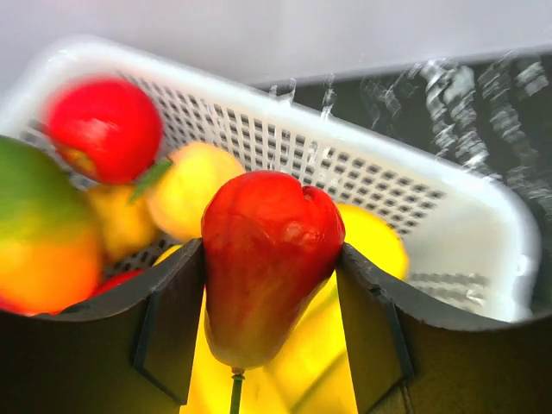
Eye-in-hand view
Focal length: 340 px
Q1. The red fruit located at (264,216) — depth?
A1. approximately 11.2 cm

Q2. The surface at (332,98) — depth?
A2. approximately 34.0 cm

Q3. The white basket located at (414,181) — depth?
A3. approximately 21.4 cm

